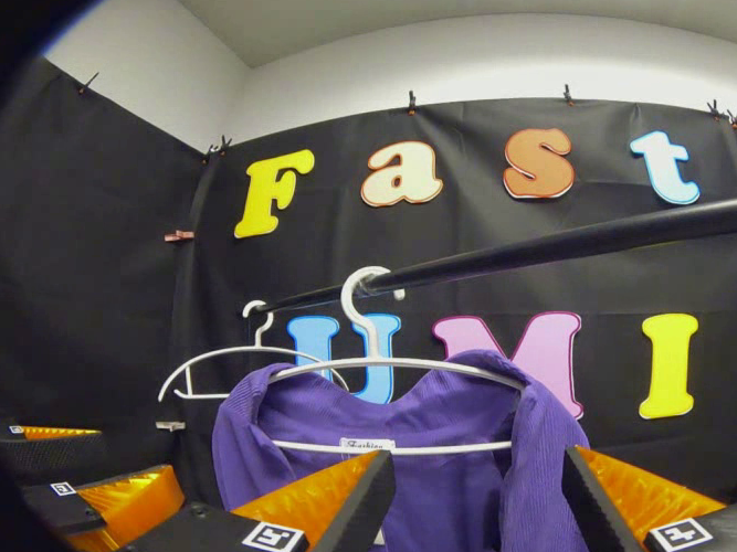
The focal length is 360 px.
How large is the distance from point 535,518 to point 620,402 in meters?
0.582

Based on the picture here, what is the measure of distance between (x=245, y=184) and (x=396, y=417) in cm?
108.7

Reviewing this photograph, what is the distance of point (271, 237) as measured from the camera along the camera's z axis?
106.3cm

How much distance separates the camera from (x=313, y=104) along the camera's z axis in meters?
1.484

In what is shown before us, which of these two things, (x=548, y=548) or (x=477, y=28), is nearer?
(x=548, y=548)

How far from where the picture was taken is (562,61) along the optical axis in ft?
3.671

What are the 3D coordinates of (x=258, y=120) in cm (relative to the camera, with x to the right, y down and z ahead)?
(-62.3, -87.4, 159.0)

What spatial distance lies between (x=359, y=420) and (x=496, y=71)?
1.546 metres

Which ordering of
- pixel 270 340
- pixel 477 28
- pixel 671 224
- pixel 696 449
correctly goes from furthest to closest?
pixel 477 28, pixel 270 340, pixel 696 449, pixel 671 224

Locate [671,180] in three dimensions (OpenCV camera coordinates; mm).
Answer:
(801, -328, 672)

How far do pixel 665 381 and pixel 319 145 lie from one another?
1287 millimetres

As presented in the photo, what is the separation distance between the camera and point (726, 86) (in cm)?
74.7

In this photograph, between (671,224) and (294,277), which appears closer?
(671,224)

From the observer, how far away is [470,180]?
0.896m

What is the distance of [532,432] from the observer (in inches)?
9.86

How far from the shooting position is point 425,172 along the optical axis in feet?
3.131

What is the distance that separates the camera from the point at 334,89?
1.475 metres

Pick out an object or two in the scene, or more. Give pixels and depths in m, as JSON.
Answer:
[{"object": "rail", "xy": [652, 229], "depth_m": 0.127}]
